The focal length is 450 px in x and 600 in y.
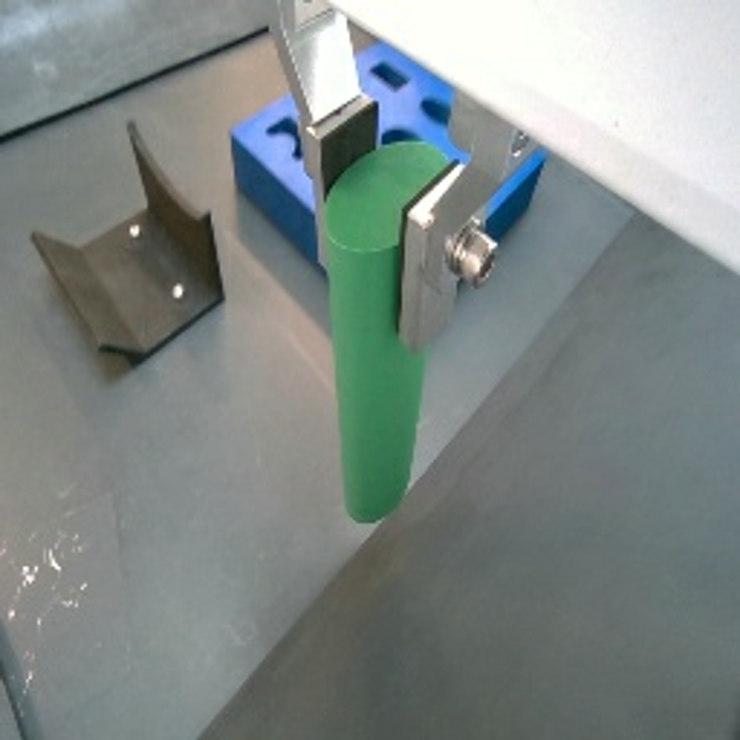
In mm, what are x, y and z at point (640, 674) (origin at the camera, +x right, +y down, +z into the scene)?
(98, 81, 158)

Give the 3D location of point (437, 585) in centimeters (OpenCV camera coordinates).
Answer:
(4.1, 8.8, 24.4)

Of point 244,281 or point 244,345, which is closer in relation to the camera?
point 244,345

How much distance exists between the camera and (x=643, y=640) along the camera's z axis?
6.54 inches

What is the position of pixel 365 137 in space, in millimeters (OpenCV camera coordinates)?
(1, -54, 140)

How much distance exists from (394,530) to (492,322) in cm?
19.2

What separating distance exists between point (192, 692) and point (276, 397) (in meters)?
0.164

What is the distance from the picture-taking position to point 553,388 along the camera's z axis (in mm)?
330

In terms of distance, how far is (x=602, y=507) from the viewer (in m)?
0.223

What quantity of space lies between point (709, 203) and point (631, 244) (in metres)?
0.454

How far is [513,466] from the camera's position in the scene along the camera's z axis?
28.7 cm

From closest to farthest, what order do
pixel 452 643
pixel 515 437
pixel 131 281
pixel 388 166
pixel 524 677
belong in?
pixel 388 166 < pixel 524 677 < pixel 452 643 < pixel 515 437 < pixel 131 281

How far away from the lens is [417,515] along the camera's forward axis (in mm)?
302

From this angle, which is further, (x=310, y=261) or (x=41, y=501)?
(x=310, y=261)

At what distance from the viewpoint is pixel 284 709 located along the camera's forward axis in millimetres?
233

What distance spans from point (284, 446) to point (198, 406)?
2.92 inches

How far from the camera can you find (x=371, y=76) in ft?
1.644

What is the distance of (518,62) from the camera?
7.5cm

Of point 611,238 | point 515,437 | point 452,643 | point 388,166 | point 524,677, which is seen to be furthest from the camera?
point 611,238

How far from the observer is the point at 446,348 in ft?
1.318

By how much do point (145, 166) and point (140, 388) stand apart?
5.92 inches

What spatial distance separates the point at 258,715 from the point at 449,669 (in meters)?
0.109

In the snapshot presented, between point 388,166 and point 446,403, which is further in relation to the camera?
point 446,403
